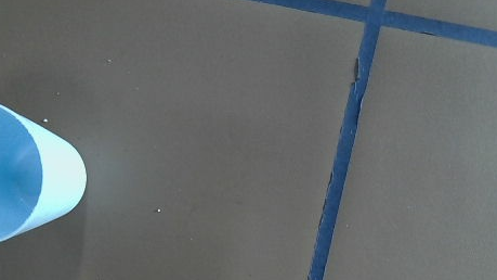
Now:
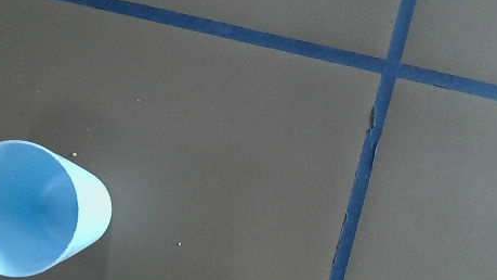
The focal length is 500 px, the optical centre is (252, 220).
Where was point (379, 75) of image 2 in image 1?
[362, 24]
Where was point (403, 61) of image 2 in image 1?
[387, 8]
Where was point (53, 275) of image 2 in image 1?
[29, 247]
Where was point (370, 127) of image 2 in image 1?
[355, 80]
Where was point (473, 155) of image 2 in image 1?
[464, 106]
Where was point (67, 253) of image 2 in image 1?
[35, 219]
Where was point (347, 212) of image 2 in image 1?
[332, 170]
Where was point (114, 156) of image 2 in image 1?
[86, 120]
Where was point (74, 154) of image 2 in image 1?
[45, 120]
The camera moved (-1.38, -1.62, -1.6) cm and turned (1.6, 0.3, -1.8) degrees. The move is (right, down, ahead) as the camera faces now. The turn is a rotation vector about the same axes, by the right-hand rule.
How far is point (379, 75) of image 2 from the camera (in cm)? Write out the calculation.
Same point in image 1: (362, 24)
Lens distortion: small
Without the rotation = (362, 24) rotated by (-1.6, -0.3, 1.8) degrees = (364, 44)
Parallax in y = 44 - 75 = -31 px
Pixels from centre = 44 - 220 = -176 px
Depth = (focal length * move down - pixels from centre * move ahead) / parallax = (500 * (-1.62) - (-176) * (-1.6)) / (-31) = (-810 - 281.6) / (-31) = -1091.6 / (-31) = 35.2 cm
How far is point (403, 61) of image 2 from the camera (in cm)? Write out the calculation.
Same point in image 1: (387, 8)
Lens distortion: small
Without the rotation = (387, 8) rotated by (-1.6, -0.3, 1.8) degrees = (389, 29)
Parallax in y = 29 - 61 = -32 px
Pixels from centre = 29 - 220 = -191 px
Depth = (focal length * move down - pixels from centre * move ahead) / parallax = (500 * (-1.62) - (-191) * (-1.6)) / (-32) = (-810 - 305.6) / (-32) = -1115.6 / (-32) = 34.9 cm
